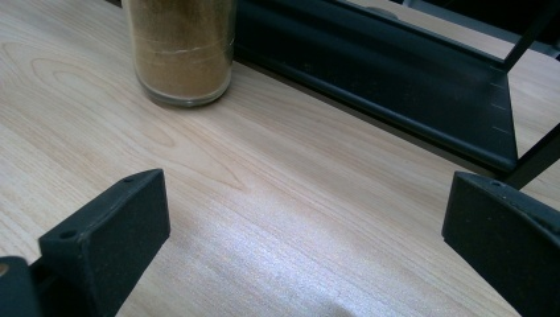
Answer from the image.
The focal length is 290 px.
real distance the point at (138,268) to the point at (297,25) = 31.9 centimeters
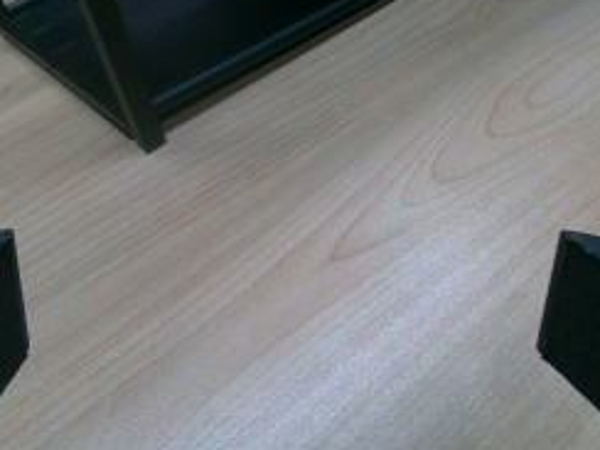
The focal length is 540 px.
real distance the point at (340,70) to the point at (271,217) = 6.7 centimeters
